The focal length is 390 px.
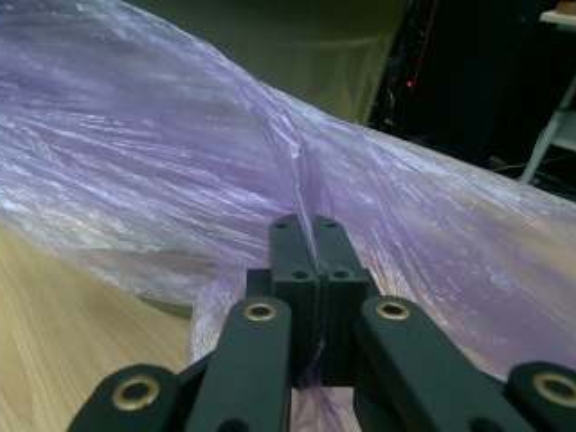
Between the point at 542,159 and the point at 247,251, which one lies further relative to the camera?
the point at 542,159

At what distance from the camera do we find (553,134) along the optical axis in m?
1.65

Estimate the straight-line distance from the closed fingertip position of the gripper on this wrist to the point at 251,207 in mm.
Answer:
38

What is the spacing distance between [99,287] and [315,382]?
0.728 feet

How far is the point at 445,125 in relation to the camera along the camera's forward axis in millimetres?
1840

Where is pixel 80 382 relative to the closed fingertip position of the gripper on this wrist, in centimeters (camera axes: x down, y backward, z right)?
(8.2, -8.9, -11.4)

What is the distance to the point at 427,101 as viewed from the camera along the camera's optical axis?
1942 mm

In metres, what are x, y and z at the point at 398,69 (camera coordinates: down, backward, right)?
(-0.712, -1.922, 0.535)

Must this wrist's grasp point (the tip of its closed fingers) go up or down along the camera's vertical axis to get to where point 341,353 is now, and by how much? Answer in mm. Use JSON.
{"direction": "down", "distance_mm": 21}

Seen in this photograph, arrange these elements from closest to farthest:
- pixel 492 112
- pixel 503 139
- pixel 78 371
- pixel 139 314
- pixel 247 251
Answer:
pixel 247 251, pixel 78 371, pixel 139 314, pixel 492 112, pixel 503 139

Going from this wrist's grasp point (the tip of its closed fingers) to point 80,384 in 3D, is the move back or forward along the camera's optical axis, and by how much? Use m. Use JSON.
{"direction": "forward", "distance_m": 0.088}

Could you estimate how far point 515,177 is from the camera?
1.86m

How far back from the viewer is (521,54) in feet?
4.72

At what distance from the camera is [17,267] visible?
0.26 meters

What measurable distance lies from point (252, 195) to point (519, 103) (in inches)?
72.58

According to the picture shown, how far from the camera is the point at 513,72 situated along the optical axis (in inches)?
58.17

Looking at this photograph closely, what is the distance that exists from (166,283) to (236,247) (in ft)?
0.09

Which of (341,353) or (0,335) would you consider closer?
(341,353)

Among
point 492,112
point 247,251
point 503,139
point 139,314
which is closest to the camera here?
point 247,251

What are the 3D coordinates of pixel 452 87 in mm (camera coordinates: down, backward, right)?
(-569, -1760, 726)

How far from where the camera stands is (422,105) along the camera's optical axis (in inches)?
78.22

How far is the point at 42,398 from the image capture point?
0.631ft

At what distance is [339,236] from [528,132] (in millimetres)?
1991

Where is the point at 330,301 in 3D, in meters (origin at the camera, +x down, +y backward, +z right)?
(0.017, -0.078, 0.008)

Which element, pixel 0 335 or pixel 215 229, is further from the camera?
pixel 0 335

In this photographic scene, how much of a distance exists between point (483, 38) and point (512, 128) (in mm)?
436
